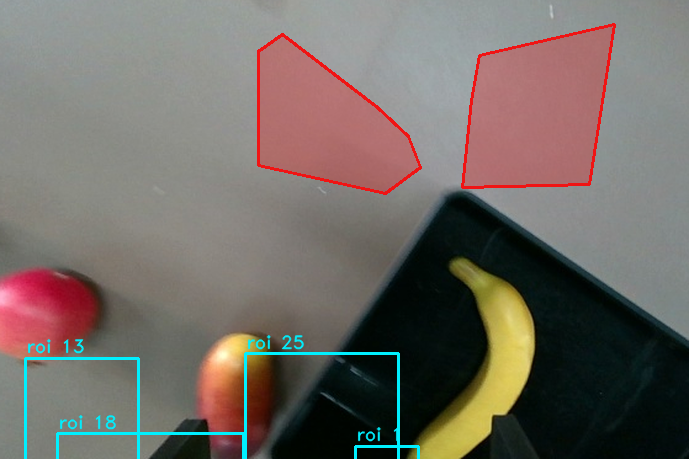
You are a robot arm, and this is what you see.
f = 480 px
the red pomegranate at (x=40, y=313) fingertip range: 353 mm
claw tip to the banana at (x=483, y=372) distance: 253 mm
